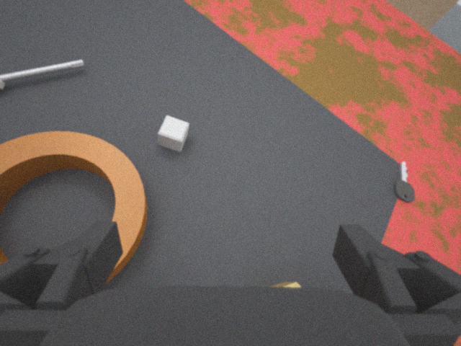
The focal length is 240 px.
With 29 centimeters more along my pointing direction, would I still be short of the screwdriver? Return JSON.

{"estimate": false}

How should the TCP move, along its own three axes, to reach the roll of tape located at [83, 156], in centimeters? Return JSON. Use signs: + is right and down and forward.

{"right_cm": -10.3, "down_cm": -1.6, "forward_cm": 6.9}

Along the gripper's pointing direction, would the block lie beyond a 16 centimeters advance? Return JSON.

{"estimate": false}

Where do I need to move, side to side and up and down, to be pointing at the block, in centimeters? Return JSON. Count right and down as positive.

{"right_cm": -4.6, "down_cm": -2.3}

